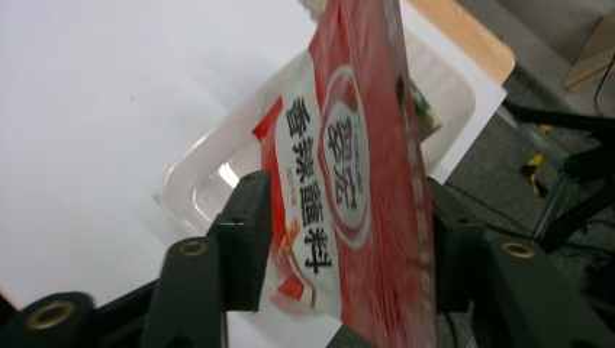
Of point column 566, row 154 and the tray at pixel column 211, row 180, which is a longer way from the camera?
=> point column 566, row 154
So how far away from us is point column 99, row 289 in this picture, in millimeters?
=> 240
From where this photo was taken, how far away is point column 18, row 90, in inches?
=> 10.5
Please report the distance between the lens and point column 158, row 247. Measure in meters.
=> 0.257
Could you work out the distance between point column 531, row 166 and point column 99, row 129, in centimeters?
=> 135.0
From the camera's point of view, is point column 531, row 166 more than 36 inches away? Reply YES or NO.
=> YES
